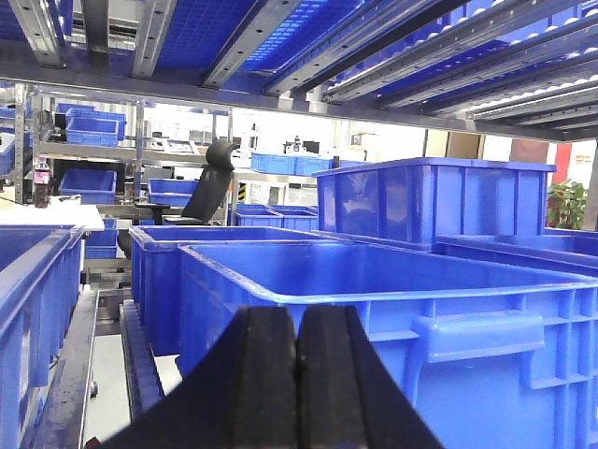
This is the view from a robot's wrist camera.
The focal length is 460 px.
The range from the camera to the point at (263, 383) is 8.2 centimeters.
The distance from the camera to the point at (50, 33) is 69.6 centimeters.
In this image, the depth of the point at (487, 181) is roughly 89.8 centimeters.
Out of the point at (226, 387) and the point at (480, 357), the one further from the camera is the point at (480, 357).
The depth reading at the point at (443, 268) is 58.9 centimeters.
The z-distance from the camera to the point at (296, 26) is 78.8 centimeters.
